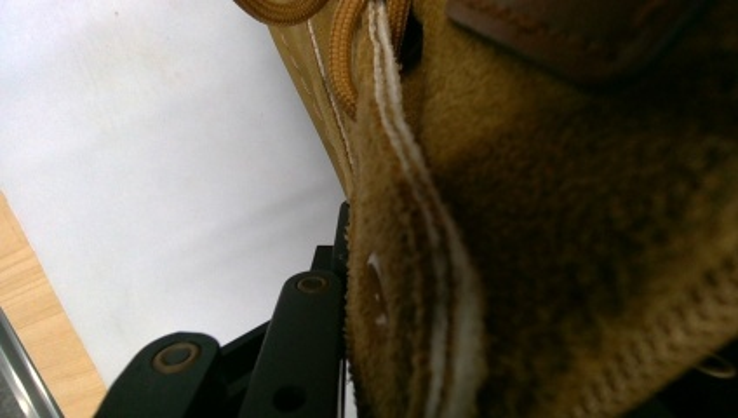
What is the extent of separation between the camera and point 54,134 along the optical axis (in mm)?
173

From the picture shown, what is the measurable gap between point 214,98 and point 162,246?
0.246ft

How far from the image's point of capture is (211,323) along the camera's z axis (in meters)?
0.187

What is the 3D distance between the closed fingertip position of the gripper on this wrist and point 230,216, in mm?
100

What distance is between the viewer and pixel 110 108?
0.171 meters

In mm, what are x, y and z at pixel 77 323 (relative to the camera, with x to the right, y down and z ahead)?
(-145, 57, 186)

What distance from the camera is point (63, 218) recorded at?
7.03 inches

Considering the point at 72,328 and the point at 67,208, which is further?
the point at 72,328

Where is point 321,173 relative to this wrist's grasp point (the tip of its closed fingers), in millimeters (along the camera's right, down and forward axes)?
(-32, -24, 62)

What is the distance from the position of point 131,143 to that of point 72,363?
0.126 meters

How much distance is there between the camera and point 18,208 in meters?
0.178

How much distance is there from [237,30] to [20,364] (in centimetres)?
21.0

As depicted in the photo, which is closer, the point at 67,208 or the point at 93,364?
the point at 67,208

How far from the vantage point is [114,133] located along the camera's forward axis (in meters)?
0.173

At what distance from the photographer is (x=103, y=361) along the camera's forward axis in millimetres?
189

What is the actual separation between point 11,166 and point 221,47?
114 millimetres

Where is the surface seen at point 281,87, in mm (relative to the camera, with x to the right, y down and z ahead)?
(-40, -55, 170)

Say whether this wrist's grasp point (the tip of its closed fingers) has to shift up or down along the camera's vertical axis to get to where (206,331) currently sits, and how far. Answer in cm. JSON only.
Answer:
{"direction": "down", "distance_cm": 5.4}

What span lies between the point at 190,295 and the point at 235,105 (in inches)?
3.72

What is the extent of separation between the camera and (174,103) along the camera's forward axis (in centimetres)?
17.1

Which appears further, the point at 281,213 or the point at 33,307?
the point at 33,307

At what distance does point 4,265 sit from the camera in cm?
19.6

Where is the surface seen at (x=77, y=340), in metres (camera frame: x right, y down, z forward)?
(-0.156, 0.070, 0.200)
